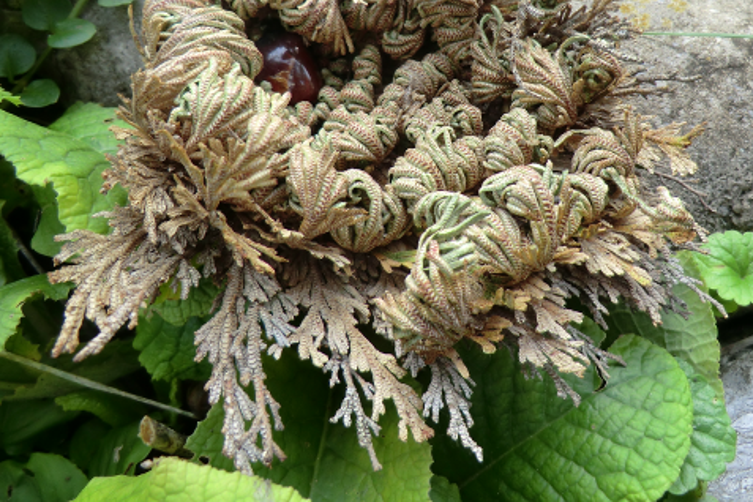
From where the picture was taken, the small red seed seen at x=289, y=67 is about 22.8 cm away.
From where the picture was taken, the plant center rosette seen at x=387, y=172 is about 21.2 cm away.
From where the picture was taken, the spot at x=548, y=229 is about 19.3 cm away.
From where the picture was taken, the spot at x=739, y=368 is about 28.5 cm away.
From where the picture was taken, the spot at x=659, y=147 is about 21.9 cm away.
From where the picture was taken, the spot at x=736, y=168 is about 28.1 cm away.
